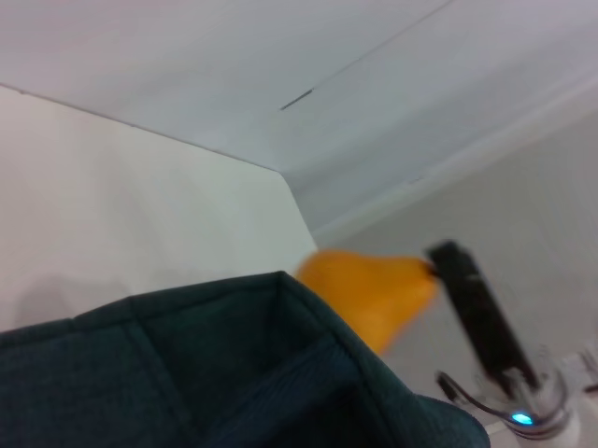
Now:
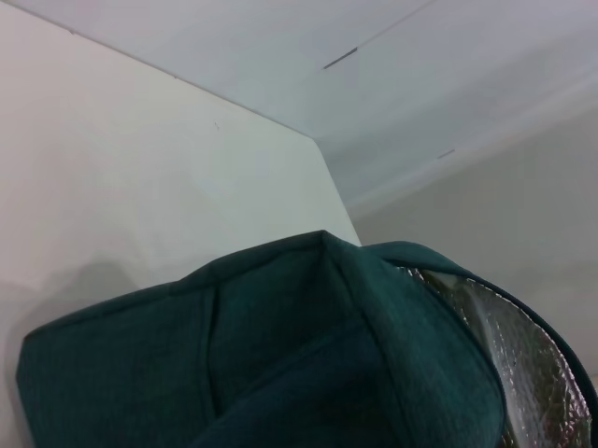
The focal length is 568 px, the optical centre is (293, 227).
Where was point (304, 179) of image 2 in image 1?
[268, 213]
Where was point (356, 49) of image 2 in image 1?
[313, 88]
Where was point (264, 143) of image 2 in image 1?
[226, 181]
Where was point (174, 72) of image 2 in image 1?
[130, 120]
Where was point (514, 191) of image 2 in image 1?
[485, 211]
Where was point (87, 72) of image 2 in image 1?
[39, 129]
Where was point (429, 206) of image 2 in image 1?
[403, 228]
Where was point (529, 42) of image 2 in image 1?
[481, 75]
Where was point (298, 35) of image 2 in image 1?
[250, 82]
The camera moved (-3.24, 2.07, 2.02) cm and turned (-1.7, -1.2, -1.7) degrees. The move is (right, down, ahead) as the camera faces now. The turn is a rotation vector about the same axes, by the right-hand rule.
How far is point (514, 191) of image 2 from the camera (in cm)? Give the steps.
Match in image 1: (485, 211)
Lens distortion: small
Without the rotation = (485, 211) rotated by (1.7, 1.2, 1.7) degrees = (499, 200)
Shift in x = 499 - 514 = -15 px
Pixels from centre = 499 - 293 = 206 px
Depth = (focal length * move right - pixels from centre * move ahead) / shift = (568 * (-3.24) - 206 * 2.02) / (-15) = (-1840.32 - 416.12) / (-15) = -2256.44 / (-15) = 150.4 cm
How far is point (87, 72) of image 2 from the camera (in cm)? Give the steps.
Match in image 1: (39, 129)
Lens distortion: small
Without the rotation = (39, 129) rotated by (1.7, 1.2, 1.7) degrees = (55, 105)
Shift in y = 105 - 72 = 33 px
Pixels from centre = 105 - 227 = -122 px
Depth = (focal length * move down - pixels from centre * move ahead) / shift = (568 * 2.07 - (-122) * 2.02) / 33 = (1175.76 - (-246.44)) / 33 = 1422.2 / 33 = 43.1 cm
